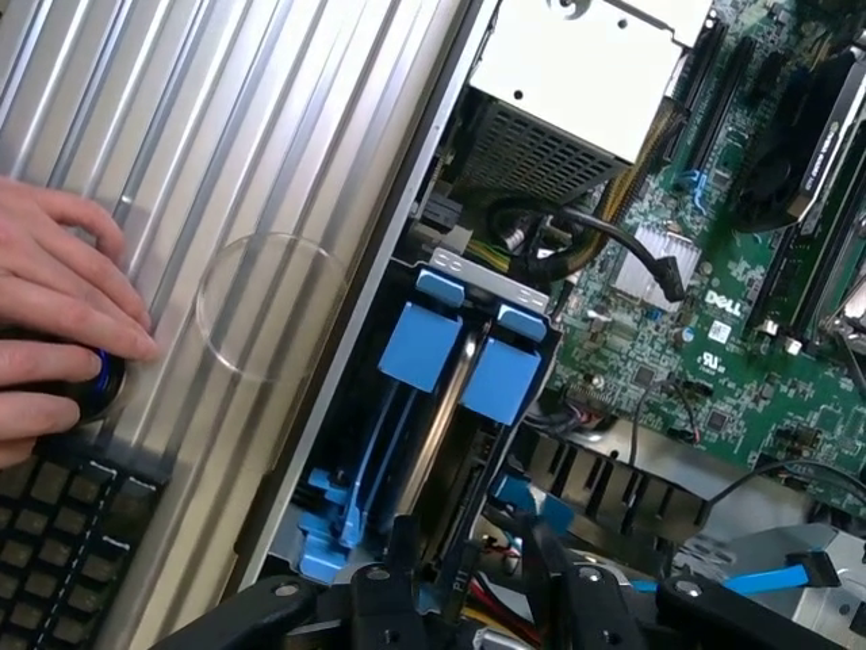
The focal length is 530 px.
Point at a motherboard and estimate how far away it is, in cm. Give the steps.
Pixel: (777, 393)
Edges: (709, 67), (709, 452)
Apparent span = 452 − 67 = 385 px
Actual span ≈ 24.6 cm
Distance = focal length × actual span / apparent span = 530 × 24.6 / 385 = 33.9 cm
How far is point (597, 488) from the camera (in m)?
0.261
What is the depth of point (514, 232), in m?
0.329
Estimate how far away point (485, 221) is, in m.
0.307
